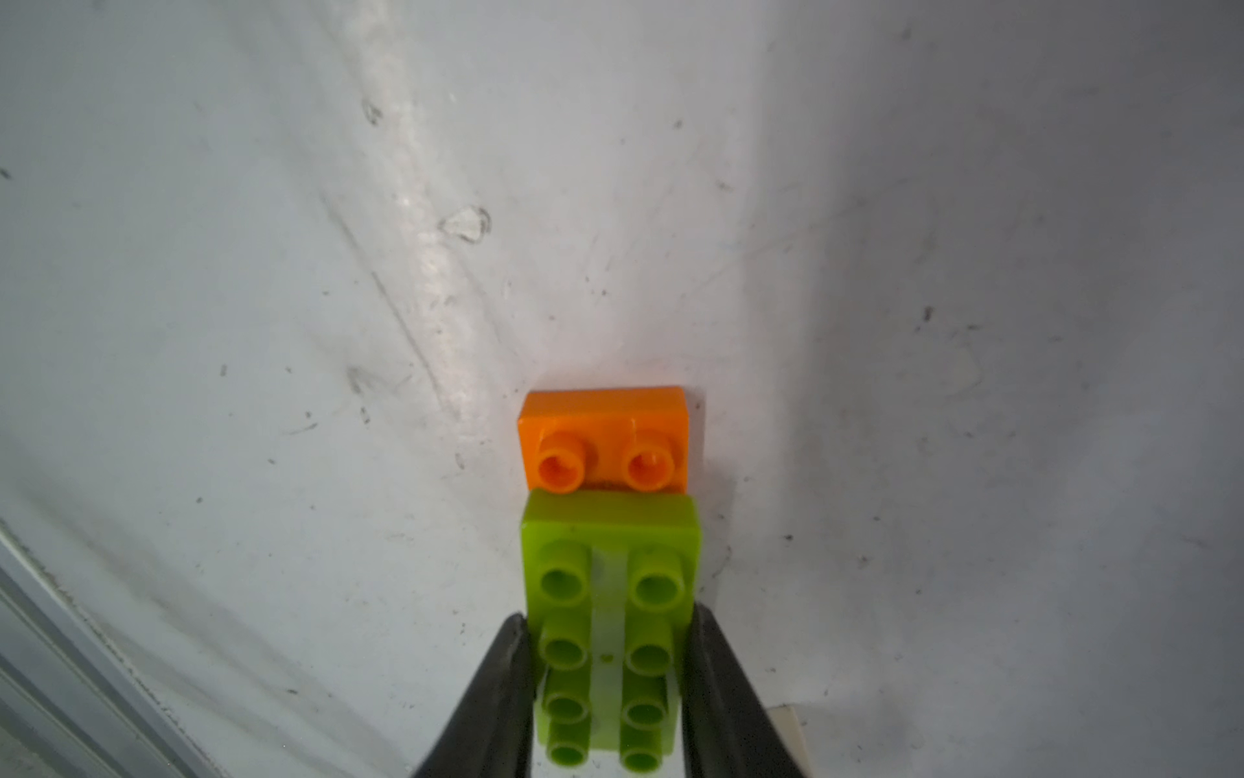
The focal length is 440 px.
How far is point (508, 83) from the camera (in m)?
0.064
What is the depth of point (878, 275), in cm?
7.4
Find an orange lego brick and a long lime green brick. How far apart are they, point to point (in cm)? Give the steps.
Orange lego brick: at (602, 439), depth ≈ 8.1 cm
Long lime green brick: at (611, 546), depth ≈ 7.9 cm
Difference across the image ≈ 1.8 cm
Depth difference = 8.1 - 7.9 = 0.2 cm
Straight-line distance = √(difference across the image² + depth difference²) = √(1.8² + 0.2²) = 1.8 cm
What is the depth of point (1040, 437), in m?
0.087
